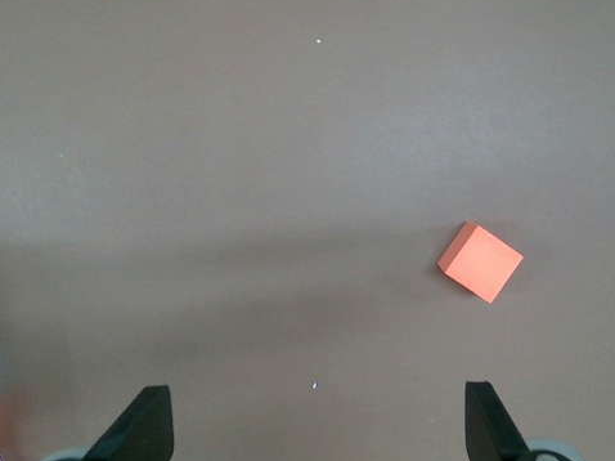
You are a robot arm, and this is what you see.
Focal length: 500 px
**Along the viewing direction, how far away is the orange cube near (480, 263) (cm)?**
around 51.1 cm

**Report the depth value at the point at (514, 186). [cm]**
around 55.4 cm

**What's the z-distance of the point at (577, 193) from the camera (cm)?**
around 54.6 cm

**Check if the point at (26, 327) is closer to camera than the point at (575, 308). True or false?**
false

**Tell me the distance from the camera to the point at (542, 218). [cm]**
around 55.3 cm

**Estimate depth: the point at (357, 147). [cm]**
around 57.4 cm

